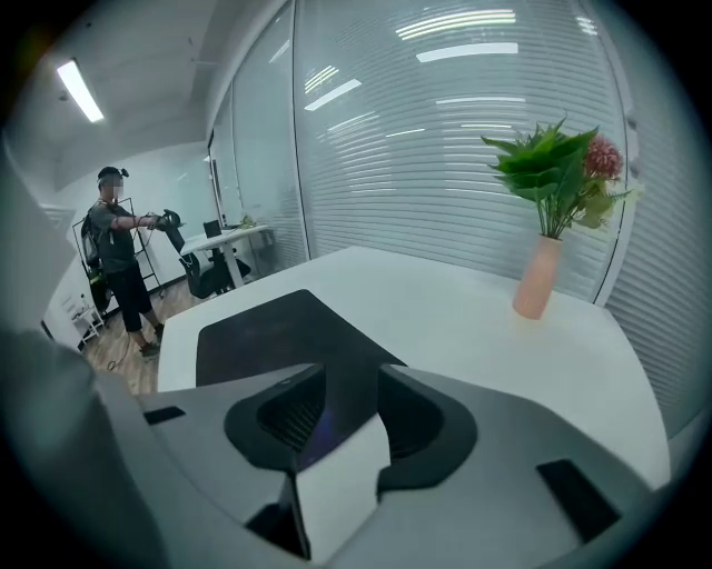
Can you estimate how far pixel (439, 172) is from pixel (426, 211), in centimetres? It comes to 11.2 centimetres.
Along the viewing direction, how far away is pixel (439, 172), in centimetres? About 37.0 centimetres from the camera.
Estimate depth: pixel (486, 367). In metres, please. Pixel (486, 367) sits about 0.162 metres away.
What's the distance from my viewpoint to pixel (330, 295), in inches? Somewhere near 13.0 inches.
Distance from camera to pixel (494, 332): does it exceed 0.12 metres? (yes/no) Yes
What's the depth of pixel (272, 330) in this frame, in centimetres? That's 24.0 centimetres.
